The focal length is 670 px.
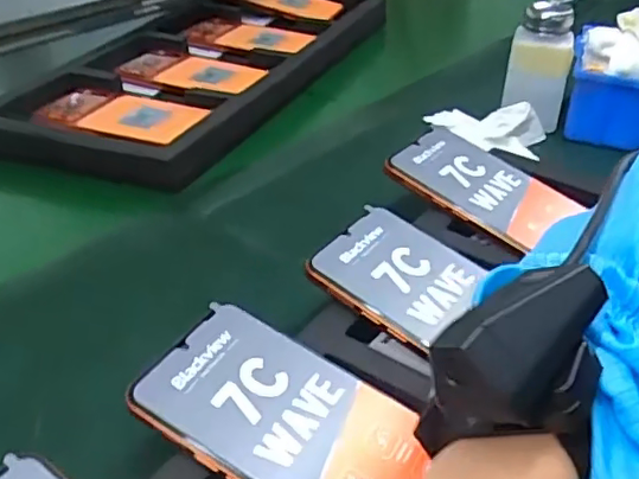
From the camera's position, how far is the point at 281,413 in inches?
11.90

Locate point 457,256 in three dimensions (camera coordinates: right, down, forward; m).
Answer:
(0.082, 0.010, 0.391)

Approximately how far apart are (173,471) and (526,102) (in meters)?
0.428

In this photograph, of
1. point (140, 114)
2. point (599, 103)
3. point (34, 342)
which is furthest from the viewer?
point (140, 114)

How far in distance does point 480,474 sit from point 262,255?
25.0 cm

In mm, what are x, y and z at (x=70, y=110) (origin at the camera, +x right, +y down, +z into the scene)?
(-217, -113, 607)

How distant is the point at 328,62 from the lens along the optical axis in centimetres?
73.1

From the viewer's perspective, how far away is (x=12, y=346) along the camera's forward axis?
1.228 ft

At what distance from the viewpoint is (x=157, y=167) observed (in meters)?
0.515

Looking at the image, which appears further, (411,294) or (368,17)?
(368,17)

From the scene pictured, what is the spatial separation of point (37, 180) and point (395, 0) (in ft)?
2.499

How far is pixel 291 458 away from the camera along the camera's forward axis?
288 millimetres

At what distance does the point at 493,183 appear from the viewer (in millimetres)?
455

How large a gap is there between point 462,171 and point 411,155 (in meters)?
0.037

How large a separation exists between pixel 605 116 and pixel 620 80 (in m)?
0.032

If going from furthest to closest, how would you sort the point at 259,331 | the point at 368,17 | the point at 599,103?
the point at 368,17 → the point at 599,103 → the point at 259,331

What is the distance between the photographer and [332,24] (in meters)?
0.756

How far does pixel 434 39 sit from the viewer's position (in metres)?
1.258

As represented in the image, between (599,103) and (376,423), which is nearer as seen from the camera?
(376,423)

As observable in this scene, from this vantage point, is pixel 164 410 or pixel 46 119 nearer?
pixel 164 410

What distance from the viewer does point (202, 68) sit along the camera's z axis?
68.9 cm

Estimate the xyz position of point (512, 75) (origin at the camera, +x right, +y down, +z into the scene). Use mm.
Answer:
(163, -138, 557)

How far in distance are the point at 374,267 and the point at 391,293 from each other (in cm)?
2.0
